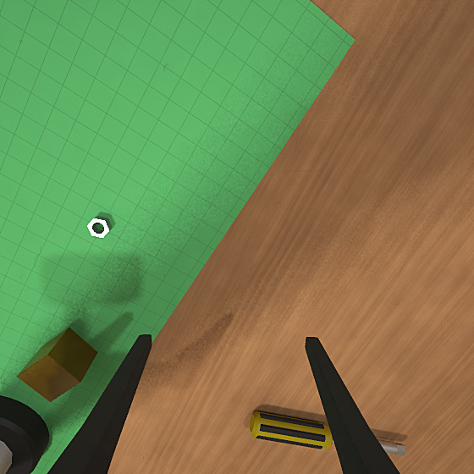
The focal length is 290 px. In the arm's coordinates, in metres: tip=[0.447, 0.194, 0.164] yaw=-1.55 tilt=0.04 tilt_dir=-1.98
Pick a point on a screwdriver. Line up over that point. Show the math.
Screwdriver: at (302, 432)
Going straight down, the gripper lands at: (226, 259)
Gap right in the picture: about 0.070 m
Gap up in the picture: about -0.160 m
Picture right, in the arm's axes = (cos(yaw), sin(yaw)) = (cos(-1.55), sin(-1.55)) = (0.021, -1.000)
Picture up, in the arm's axes = (-sin(yaw), cos(yaw)) = (1.000, 0.021)
Move = gap right * picture right + gap up * picture up = 0.070 * (0.021, -1.000) + (-0.160) * (1.000, 0.021) = (-0.159, -0.073) m
Goal = tip + move = (0.447, 0.194) + (-0.159, -0.073) = (0.288, 0.121) m
Distance to move = sqrt((-0.159)^2 + (-0.073)^2) = 0.175 m
Lined up before the move (within 0.02 m)? 0.175 >= 0.02, so no
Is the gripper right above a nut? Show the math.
Nut: at (95, 228)
Going straight down, the gripper lands at: (226, 259)
Gap right in the picture: about -0.093 m
Gap up in the picture: about 0.025 m
Picture right, in the arm's axes = (cos(yaw), sin(yaw)) = (cos(-1.55), sin(-1.55)) = (0.021, -1.000)
Picture up, in the arm's axes = (-sin(yaw), cos(yaw)) = (1.000, 0.021)
Move = gap right * picture right + gap up * picture up = -0.093 * (0.021, -1.000) + 0.025 * (1.000, 0.021) = (0.023, 0.094) m
Goal = tip + move = (0.447, 0.194) + (0.023, 0.094) = (0.470, 0.288) m
Distance to move = sqrt(0.023^2 + 0.094^2) = 0.097 m
Lined up (within 0.02 m)? 0.097 >= 0.02, so no
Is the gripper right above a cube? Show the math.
Cube: at (58, 365)
Going straight down, the gripper lands at: (226, 259)
Gap right in the picture: about -0.118 m
Gap up in the picture: about -0.068 m
Picture right, in the arm's axes = (cos(yaw), sin(yaw)) = (cos(-1.55), sin(-1.55)) = (0.021, -1.000)
Picture up, in the arm's axes = (-sin(yaw), cos(yaw)) = (1.000, 0.021)
Move = gap right * picture right + gap up * picture up = -0.118 * (0.021, -1.000) + (-0.068) * (1.000, 0.021) = (-0.070, 0.117) m
Goal = tip + move = (0.447, 0.194) + (-0.070, 0.117) = (0.377, 0.311) m
Distance to move = sqrt((-0.070)^2 + 0.117^2) = 0.136 m
Lined up (within 0.02 m)? 0.136 >= 0.02, so no
